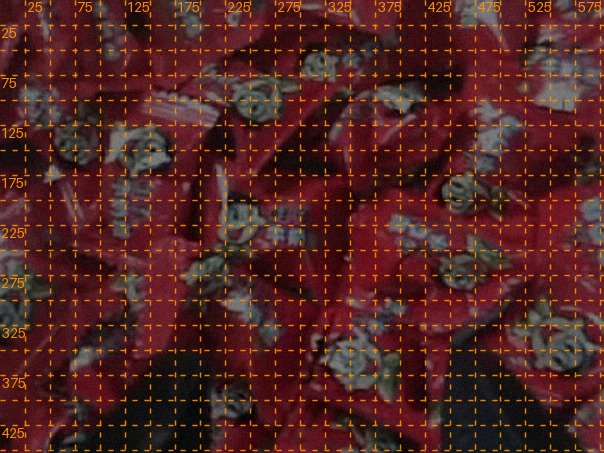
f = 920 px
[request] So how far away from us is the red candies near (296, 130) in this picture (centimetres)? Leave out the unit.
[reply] 20.5
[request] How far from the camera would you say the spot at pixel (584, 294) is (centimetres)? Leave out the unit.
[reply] 18.6
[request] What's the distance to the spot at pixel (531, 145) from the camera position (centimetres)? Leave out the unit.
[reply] 19.2
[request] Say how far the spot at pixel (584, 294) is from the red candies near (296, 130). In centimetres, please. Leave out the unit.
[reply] 7.0
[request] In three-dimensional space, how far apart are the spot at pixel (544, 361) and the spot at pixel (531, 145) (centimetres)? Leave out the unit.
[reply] 4.4
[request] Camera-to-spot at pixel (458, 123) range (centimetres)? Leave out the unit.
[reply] 19.9
